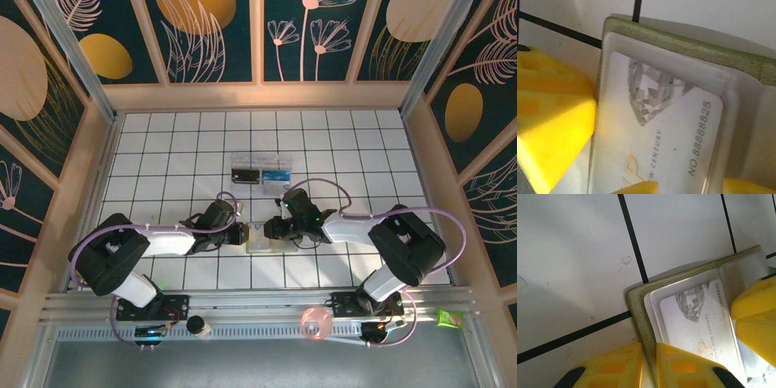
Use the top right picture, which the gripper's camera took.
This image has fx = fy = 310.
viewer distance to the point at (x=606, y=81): 5.0 inches
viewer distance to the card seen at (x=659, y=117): 4.2 inches
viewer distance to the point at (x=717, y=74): 3.6 inches
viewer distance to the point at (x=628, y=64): 4.6 inches
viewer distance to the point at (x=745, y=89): 3.4 inches
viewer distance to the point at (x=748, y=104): 3.4 inches
